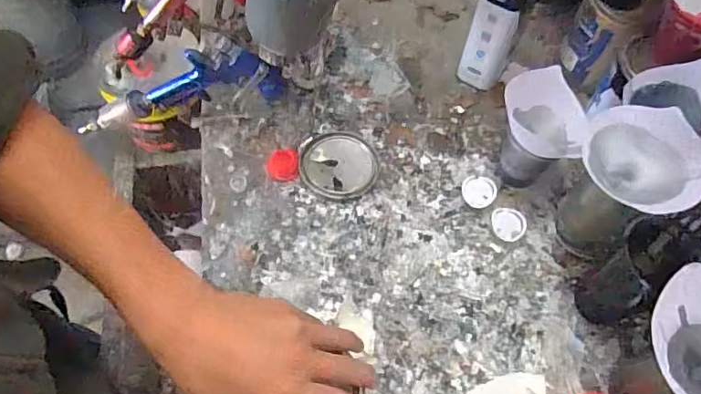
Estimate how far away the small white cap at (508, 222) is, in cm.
64.7
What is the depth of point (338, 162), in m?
0.67
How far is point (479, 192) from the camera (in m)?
0.66
